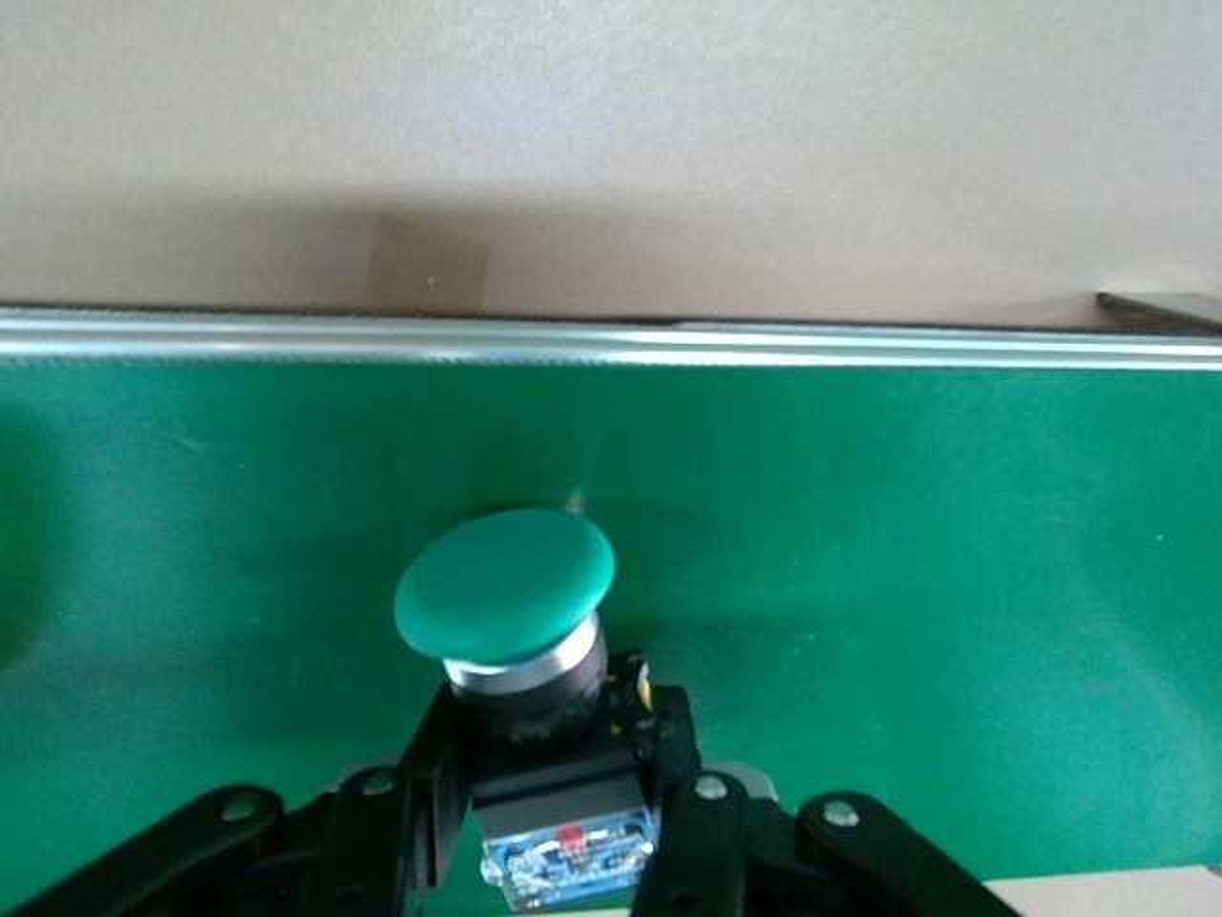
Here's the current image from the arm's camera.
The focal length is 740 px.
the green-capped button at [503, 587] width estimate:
3.9 centimetres
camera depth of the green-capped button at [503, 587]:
12.7 centimetres
